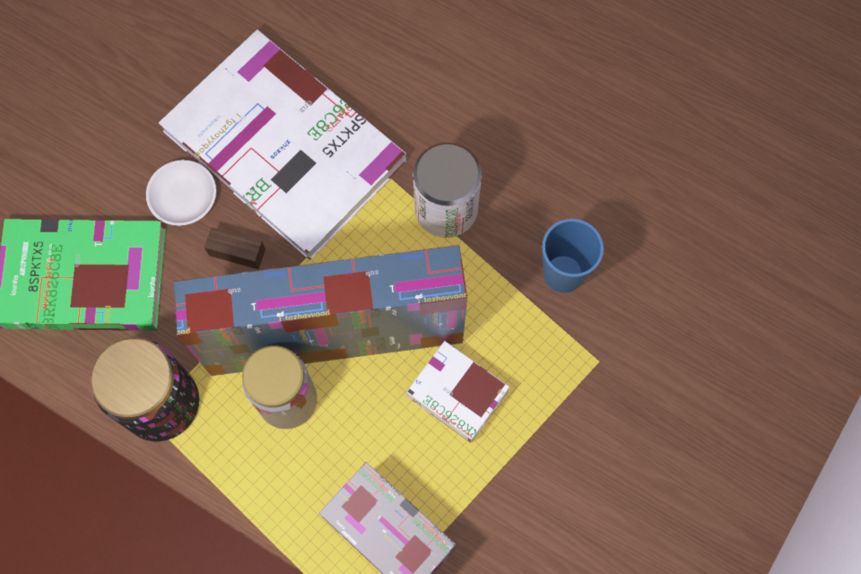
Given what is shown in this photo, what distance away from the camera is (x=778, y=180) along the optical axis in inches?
53.47

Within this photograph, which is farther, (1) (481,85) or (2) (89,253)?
(1) (481,85)

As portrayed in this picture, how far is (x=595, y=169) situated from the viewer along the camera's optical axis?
1362 mm

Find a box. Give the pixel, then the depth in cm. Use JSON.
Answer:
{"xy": [386, 526], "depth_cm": 116.7}

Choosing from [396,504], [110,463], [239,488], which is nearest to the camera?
[396,504]

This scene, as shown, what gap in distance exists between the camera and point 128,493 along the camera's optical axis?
78.74 inches

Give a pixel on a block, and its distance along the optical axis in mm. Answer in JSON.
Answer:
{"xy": [234, 247], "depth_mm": 1301}

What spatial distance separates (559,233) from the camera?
126.6 cm

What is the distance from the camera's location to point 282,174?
4.369 feet

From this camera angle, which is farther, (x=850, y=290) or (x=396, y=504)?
(x=850, y=290)

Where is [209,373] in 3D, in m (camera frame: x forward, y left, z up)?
(1.274, 0.245, -0.096)

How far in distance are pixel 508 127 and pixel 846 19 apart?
44.5 cm

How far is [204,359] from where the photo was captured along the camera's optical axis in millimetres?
1212

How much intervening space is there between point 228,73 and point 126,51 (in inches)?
5.55

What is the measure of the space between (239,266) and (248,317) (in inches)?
8.63

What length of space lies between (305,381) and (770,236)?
0.570 meters

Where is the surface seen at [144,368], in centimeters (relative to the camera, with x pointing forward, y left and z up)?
(115.3, 28.6, -8.1)

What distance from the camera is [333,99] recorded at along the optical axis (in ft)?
4.461

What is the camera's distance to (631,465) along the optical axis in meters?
1.260
